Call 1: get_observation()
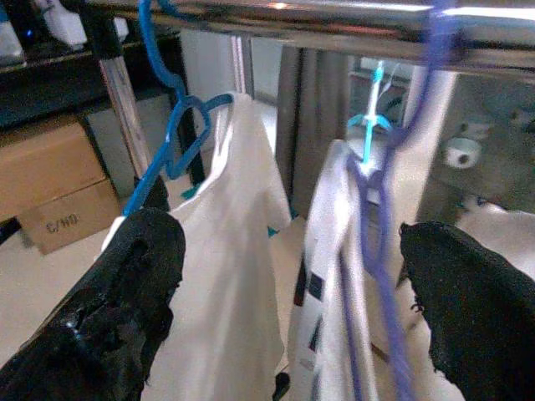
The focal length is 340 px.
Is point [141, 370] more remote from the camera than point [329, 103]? No
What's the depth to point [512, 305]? 6.4 cm
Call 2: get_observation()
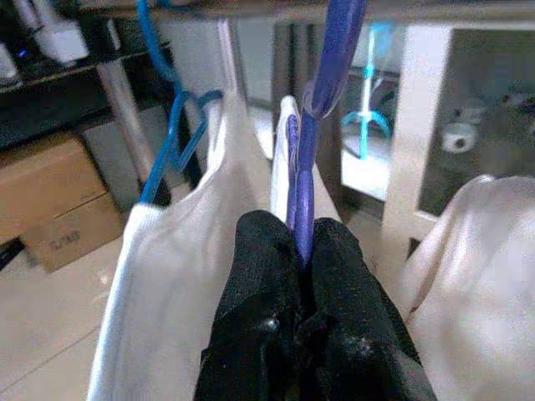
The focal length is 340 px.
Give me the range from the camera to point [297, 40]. 98.1 cm
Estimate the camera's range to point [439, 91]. 55.5 cm
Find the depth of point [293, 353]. 6.0 cm
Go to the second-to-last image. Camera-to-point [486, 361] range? 6.8 cm
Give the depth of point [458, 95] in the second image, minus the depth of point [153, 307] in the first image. 49.1 cm
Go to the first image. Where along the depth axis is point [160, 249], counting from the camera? 8.2 cm
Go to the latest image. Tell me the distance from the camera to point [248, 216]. 9.0 cm
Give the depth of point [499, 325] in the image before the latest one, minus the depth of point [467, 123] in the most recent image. -54.7 cm
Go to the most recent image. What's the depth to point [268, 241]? 7.5 cm
